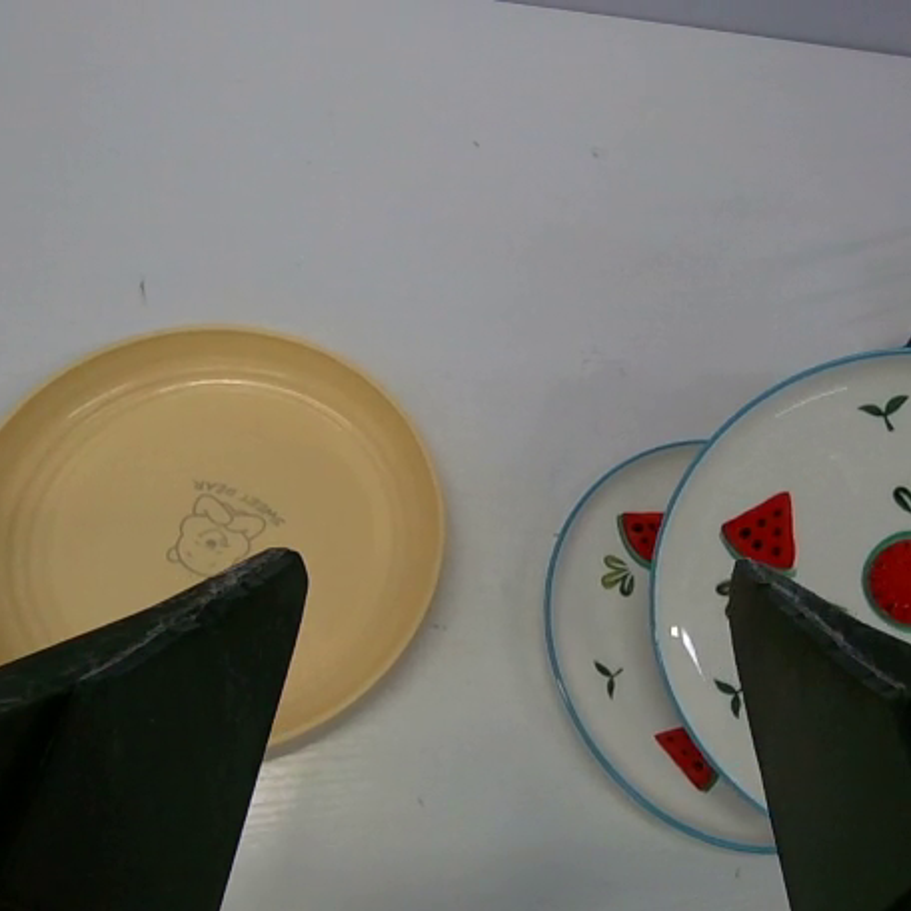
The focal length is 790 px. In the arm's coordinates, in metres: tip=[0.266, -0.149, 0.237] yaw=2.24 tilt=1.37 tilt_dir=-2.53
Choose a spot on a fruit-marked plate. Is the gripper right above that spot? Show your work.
Fruit-marked plate: at (616, 700)
Going straight down, the gripper lands at: (388, 751)
Offset right in the image ≈ 0.102 m
Offset up in the image ≈ 0.028 m
Image right, in the arm's axes = (cos(yaw), sin(yaw)) = (cos(2.24), sin(2.24)) = (-0.620, 0.784)
Image up, in the arm's axes = (-sin(yaw), cos(yaw)) = (-0.784, -0.620)
Move = offset right · image right + offset up · image up = 0.102 · (-0.620, 0.784) + 0.028 · (-0.784, -0.620) = (-0.085, 0.063) m
Target = tip + move = (0.266, -0.149) + (-0.085, 0.063) = (0.181, -0.086) m
Length of the move = √((-0.085)² + 0.063²) = 0.106 m
Lined up (within 0.02 m)? 0.106 ≥ 0.02, so no
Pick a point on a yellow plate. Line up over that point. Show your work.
Yellow plate: at (186, 450)
Going straight down, the gripper lands at: (388, 751)
Offset right in the image ≈ -0.107 m
Offset up in the image ≈ 0.128 m
Image right, in the arm's axes = (cos(yaw), sin(yaw)) = (cos(2.24), sin(2.24)) = (-0.620, 0.784)
Image up, in the arm's axes = (-sin(yaw), cos(yaw)) = (-0.784, -0.620)
Move = offset right · image right + offset up · image up = -0.107 · (-0.620, 0.784) + 0.128 · (-0.784, -0.620) = (-0.034, -0.163) m
Target = tip + move = (0.266, -0.149) + (-0.034, -0.163) = (0.232, -0.312) m
Length of the move = √((-0.034)² + (-0.163)²) = 0.167 m
Lined up to begin with (within 0.02 m)? 0.167 ≥ 0.02, so no
